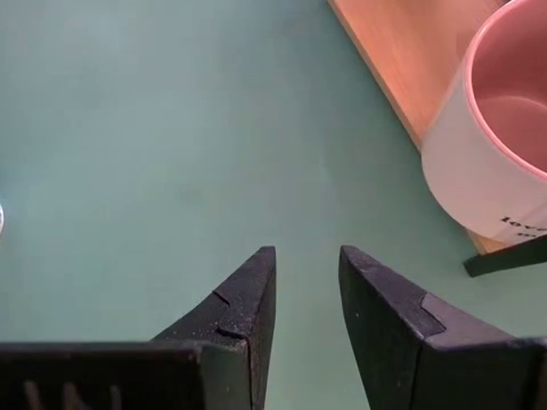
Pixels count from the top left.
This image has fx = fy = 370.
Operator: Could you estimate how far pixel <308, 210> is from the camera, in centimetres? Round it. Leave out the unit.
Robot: 29
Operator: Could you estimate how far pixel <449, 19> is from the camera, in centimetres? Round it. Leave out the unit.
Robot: 27
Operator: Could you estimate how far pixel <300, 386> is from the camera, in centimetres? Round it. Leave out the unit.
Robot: 26
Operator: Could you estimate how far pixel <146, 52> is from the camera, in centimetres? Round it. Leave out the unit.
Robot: 37
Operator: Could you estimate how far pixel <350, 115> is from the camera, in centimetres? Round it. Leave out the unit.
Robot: 31
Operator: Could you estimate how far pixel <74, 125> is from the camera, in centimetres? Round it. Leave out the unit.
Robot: 36
